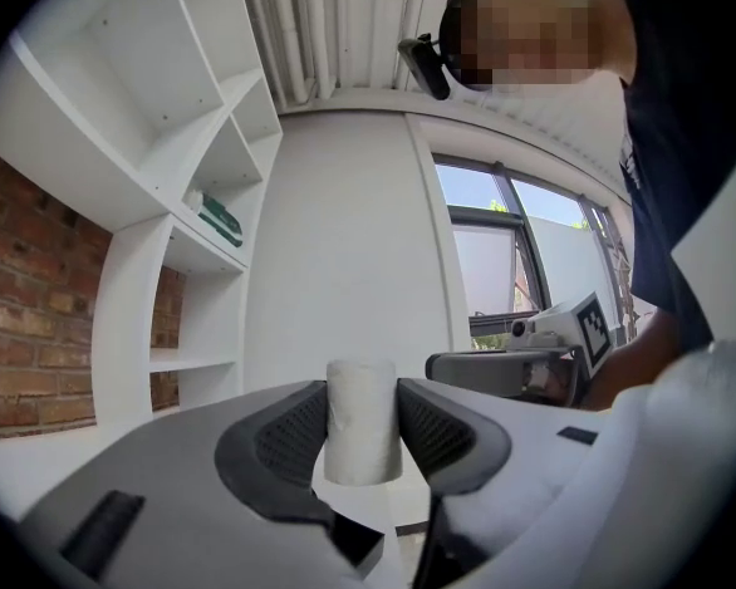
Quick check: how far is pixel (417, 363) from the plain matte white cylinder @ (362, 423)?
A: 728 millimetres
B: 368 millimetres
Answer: A: 728 millimetres
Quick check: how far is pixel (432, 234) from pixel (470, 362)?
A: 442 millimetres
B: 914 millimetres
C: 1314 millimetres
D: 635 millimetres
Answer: B: 914 millimetres
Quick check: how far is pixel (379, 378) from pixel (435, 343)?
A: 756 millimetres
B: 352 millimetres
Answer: A: 756 millimetres
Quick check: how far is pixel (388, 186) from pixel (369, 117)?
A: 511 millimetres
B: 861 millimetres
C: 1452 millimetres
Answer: B: 861 millimetres
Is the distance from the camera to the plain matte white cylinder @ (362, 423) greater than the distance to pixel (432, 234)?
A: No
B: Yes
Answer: A: No
